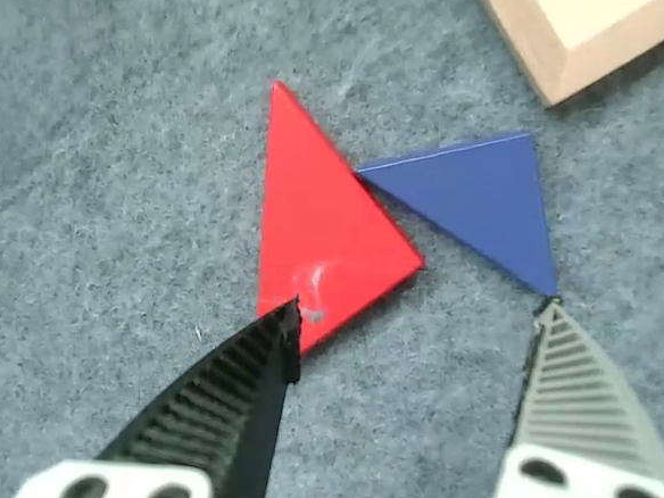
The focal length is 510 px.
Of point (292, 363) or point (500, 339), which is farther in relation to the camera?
point (500, 339)

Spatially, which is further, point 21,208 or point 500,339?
point 21,208

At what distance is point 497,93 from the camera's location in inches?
5.53

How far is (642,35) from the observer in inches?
4.82

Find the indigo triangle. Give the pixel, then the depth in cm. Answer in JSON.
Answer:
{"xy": [483, 199], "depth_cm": 13.8}

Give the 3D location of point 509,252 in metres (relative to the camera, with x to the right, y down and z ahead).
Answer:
(0.048, 0.001, 0.139)

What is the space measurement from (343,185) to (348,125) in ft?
0.063

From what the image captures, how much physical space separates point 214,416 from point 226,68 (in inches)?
4.23

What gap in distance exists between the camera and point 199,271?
0.565 feet

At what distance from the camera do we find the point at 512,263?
0.140m

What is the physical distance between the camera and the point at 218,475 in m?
0.077

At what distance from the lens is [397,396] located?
0.542 feet

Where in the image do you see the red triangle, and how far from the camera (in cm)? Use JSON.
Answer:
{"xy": [323, 233], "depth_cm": 15.1}

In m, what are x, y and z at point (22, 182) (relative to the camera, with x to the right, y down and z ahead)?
(-0.110, -0.024, 0.182)

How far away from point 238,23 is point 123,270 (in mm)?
91

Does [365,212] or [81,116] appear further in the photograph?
[81,116]

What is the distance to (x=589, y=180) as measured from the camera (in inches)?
5.49

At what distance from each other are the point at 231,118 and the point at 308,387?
0.297 feet

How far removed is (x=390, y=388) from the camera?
0.165 metres
